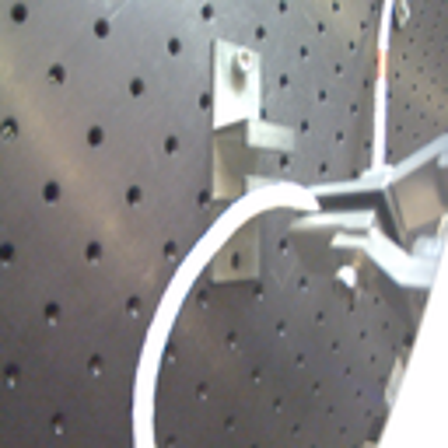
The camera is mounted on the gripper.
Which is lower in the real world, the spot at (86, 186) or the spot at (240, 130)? It's the spot at (86, 186).
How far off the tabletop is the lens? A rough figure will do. The camera is at 14 centimetres.
